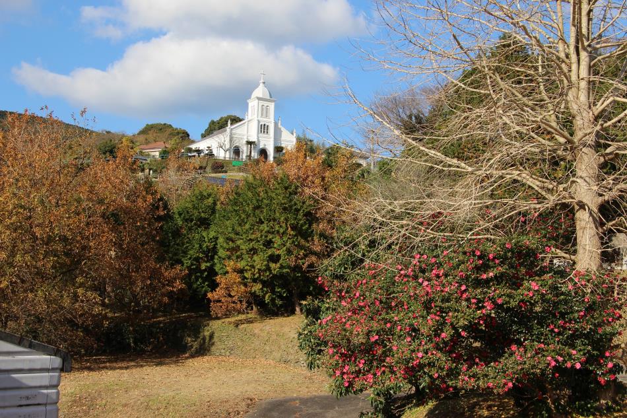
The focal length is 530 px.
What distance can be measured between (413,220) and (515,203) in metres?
1.53

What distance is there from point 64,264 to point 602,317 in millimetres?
15063

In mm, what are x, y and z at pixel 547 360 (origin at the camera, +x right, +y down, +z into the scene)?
(2650, 1712, 6059)

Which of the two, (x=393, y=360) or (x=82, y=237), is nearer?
(x=393, y=360)

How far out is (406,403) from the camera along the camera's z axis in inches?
408

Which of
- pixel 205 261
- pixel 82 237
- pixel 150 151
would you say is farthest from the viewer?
pixel 150 151

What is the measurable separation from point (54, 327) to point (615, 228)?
1544 cm

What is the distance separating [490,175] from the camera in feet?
27.0

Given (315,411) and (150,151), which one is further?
(150,151)

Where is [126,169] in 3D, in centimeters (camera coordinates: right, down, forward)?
(-751, -159, 2148)

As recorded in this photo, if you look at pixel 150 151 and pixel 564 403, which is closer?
pixel 564 403

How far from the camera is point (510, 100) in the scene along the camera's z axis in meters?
7.64

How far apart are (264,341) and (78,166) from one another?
9.42 metres

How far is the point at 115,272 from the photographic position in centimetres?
1891

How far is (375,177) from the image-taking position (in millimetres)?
14750

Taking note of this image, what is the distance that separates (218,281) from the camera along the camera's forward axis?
20.7 metres

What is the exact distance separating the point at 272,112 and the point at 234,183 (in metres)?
42.9

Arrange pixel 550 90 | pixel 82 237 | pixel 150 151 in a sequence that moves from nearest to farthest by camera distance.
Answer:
pixel 550 90 → pixel 82 237 → pixel 150 151

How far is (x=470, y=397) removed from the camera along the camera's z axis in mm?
9281

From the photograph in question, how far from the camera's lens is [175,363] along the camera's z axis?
61.4 feet

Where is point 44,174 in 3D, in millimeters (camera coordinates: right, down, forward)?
(-8162, -1062, 16234)

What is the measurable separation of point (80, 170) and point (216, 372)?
9729 millimetres

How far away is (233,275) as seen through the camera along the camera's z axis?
65.6ft
